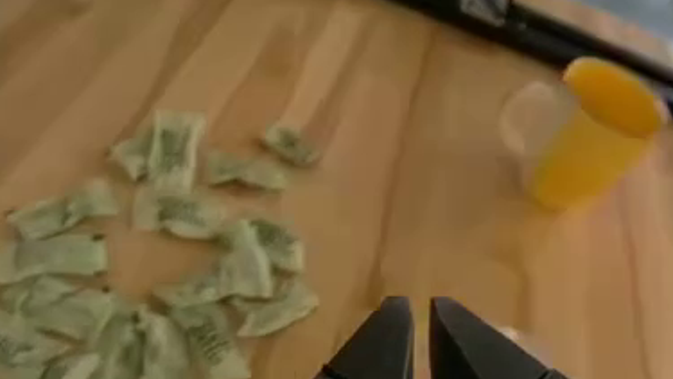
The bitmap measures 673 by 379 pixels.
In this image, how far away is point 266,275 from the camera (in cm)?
35.8

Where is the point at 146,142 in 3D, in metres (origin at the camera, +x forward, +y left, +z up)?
(0.414, 0.129, 0.031)

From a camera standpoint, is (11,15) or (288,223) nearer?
(288,223)

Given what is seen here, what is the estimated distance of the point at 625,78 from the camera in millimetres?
442

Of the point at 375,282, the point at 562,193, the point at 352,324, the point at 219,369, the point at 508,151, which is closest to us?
the point at 219,369

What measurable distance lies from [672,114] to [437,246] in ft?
1.272

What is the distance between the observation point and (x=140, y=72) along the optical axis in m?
0.459

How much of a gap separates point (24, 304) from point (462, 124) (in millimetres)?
368

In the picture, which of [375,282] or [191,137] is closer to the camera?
[375,282]

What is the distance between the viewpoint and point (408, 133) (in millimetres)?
496

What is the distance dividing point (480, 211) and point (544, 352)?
12.3cm

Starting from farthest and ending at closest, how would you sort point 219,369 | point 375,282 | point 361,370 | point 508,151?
point 508,151
point 375,282
point 219,369
point 361,370

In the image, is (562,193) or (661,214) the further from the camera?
(661,214)

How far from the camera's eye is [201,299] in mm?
337

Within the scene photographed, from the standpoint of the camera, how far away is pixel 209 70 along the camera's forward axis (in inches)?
18.92

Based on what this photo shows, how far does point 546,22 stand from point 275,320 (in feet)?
1.620

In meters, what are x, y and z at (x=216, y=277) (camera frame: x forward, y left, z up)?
(0.351, 0.071, -0.053)

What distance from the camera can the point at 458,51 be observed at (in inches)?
23.93

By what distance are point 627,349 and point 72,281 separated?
0.368 meters

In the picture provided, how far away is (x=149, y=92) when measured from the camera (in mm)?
448

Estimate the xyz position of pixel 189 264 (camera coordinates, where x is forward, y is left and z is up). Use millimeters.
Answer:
(358, 88, -46)

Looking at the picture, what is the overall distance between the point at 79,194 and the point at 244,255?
0.343 feet

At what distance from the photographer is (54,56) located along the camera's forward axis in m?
0.447
